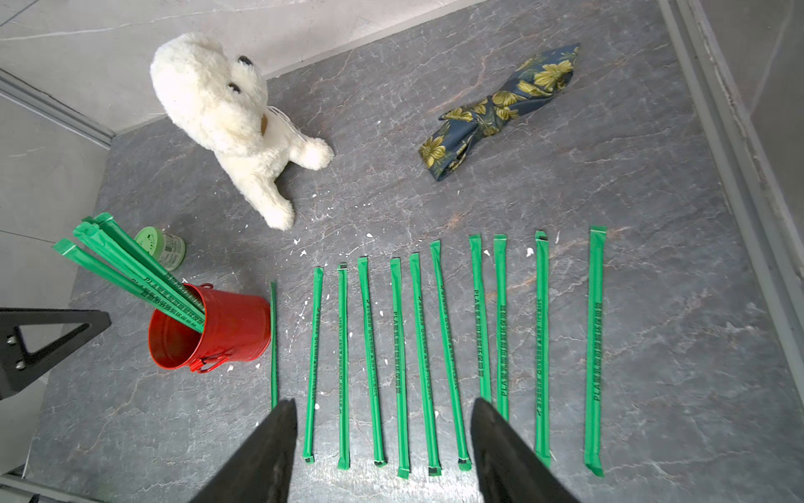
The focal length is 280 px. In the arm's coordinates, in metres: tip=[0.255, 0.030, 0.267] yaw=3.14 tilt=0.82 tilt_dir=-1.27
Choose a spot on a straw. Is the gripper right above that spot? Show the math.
Straw: at (403, 472)
Spot straight below the gripper: (456, 367)
Error right in the image: about -0.066 m
Error up in the image: about -0.105 m
Image right, in the arm's axes = (cos(yaw), sin(yaw)) = (cos(3.14), sin(3.14)) = (-1.000, 0.002)
Image up, in the arm's axes = (-sin(yaw), cos(yaw)) = (-0.002, -1.000)
Move = error right * image right + error up * image up = -0.066 * (-1.000, 0.002) + (-0.105) * (-0.002, -1.000) = (0.066, 0.105) m
New position = tip + move = (0.255, 0.030) + (0.066, 0.105) = (0.321, 0.135) m
Distance to move = sqrt(0.066^2 + 0.105^2) = 0.124 m
Lined up (within 0.02 m)? 0.124 >= 0.02, so no
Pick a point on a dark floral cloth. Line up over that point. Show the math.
Dark floral cloth: at (542, 76)
Spot straight below the gripper: (456, 367)
Error right in the image: about 0.125 m
Error up in the image: about 0.307 m
Image right, in the arm's axes = (cos(yaw), sin(yaw)) = (cos(3.14), sin(3.14)) = (-1.000, 0.002)
Image up, in the arm's axes = (-sin(yaw), cos(yaw)) = (-0.002, -1.000)
Move = error right * image right + error up * image up = 0.125 * (-1.000, 0.002) + 0.307 * (-0.002, -1.000) = (-0.126, -0.307) m
New position = tip + move = (0.255, 0.030) + (-0.126, -0.307) = (0.129, -0.277) m
Distance to move = sqrt((-0.126)^2 + (-0.307)^2) = 0.332 m
Lined up to begin with (within 0.02 m)? 0.332 >= 0.02, so no
